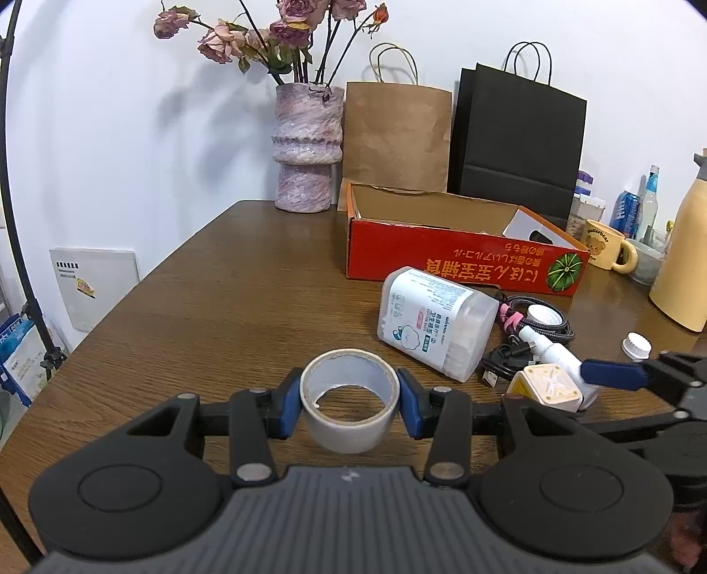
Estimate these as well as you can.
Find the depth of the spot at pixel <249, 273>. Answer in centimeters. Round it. 37 centimeters
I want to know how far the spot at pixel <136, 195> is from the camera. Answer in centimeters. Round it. 69 centimeters
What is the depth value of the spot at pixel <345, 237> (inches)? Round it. 20 inches
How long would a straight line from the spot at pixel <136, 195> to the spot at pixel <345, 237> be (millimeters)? 605 millimeters
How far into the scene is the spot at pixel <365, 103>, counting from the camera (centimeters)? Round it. 55 centimeters
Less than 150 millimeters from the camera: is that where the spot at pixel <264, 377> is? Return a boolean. false
